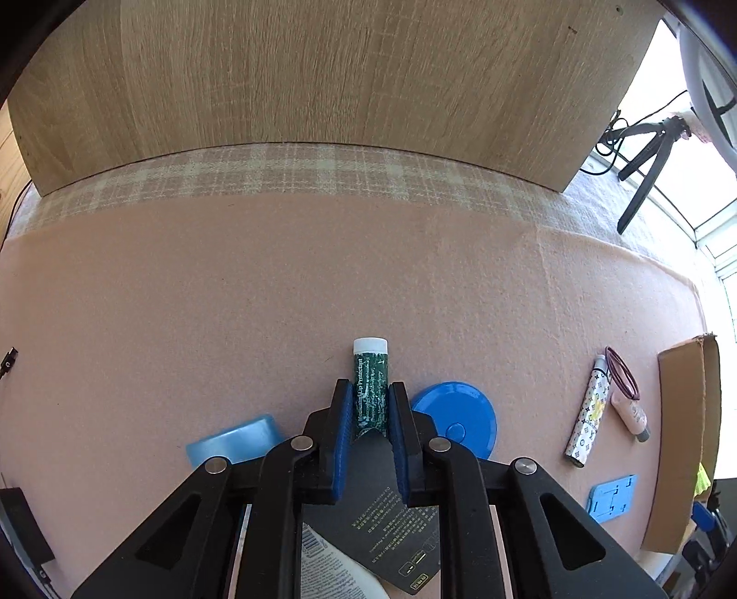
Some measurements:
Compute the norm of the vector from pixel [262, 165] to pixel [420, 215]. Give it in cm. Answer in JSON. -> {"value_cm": 11.1}
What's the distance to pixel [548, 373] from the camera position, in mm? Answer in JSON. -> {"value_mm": 153}
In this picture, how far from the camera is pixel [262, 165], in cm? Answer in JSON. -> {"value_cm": 16.2}
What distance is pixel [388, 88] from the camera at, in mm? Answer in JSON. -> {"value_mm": 140}
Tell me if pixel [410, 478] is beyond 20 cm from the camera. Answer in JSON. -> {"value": false}
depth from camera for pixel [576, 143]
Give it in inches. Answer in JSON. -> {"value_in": 6.5}
